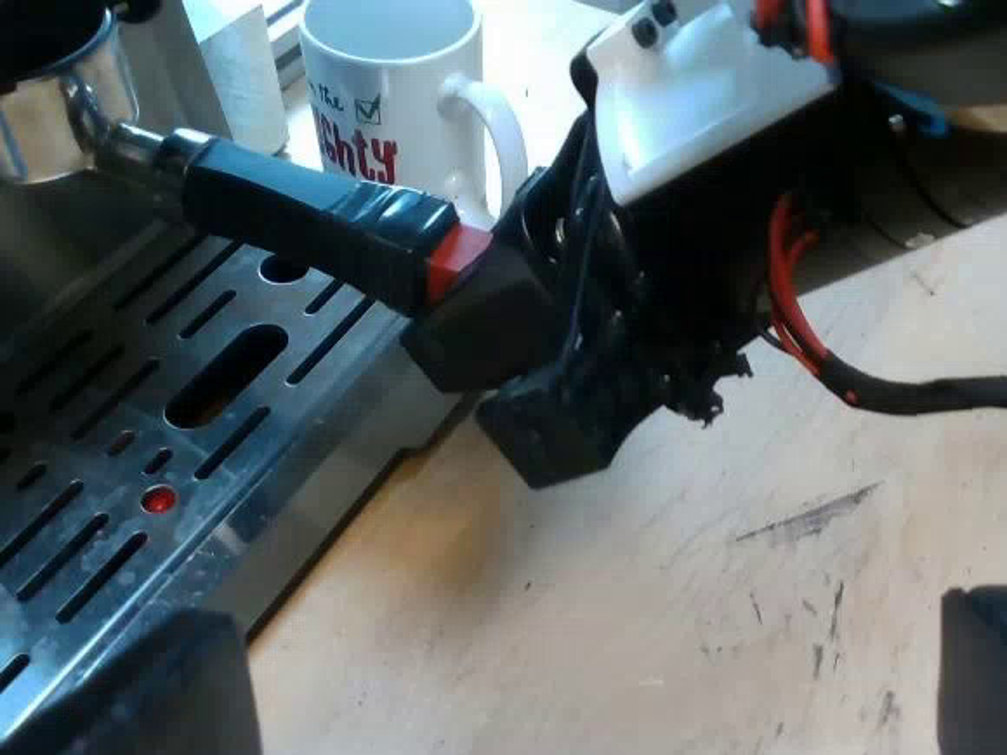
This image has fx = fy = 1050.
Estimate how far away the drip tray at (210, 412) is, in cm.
38.8
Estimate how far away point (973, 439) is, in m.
0.45
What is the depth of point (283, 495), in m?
0.35
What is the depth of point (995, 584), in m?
0.40
